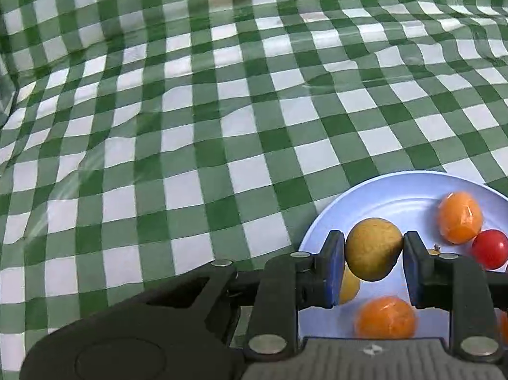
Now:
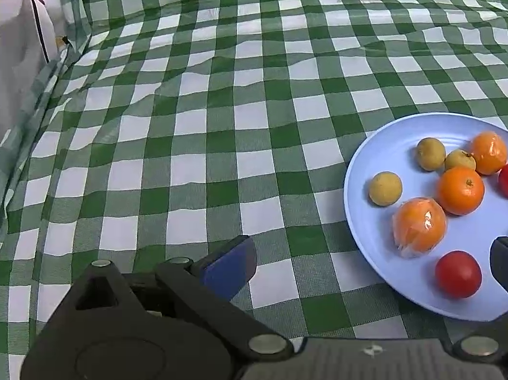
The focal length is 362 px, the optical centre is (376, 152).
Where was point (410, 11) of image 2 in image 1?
[361, 29]
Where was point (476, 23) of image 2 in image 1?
[438, 36]
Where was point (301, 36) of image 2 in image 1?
[236, 74]
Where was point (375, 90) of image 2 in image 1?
[323, 141]
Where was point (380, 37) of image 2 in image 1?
[327, 67]
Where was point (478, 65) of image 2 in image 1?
[442, 91]
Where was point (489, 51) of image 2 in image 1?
[454, 71]
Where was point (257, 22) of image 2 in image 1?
[187, 60]
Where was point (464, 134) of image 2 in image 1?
[432, 193]
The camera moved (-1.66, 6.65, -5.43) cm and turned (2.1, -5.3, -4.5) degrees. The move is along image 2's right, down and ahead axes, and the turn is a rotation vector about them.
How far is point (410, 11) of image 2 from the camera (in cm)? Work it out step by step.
In image 1: (361, 29)
Lens distortion: too large to triangulate
Depth ≈ 50.8 cm
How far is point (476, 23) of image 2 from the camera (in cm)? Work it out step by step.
In image 1: (438, 36)
Lens distortion: too large to triangulate
Depth ≈ 51.8 cm
